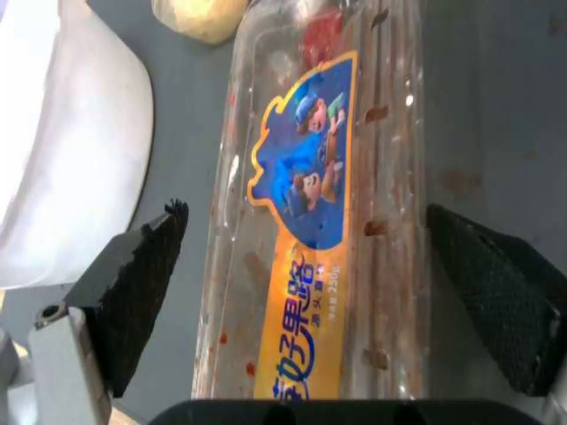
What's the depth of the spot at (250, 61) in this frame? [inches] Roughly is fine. 6 in
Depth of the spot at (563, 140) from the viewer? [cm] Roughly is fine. 10 cm
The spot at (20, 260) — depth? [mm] 195 mm
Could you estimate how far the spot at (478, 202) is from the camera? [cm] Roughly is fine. 11 cm
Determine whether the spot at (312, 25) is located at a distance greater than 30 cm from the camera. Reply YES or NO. NO
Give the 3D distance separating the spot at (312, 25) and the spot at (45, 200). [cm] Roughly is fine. 19 cm
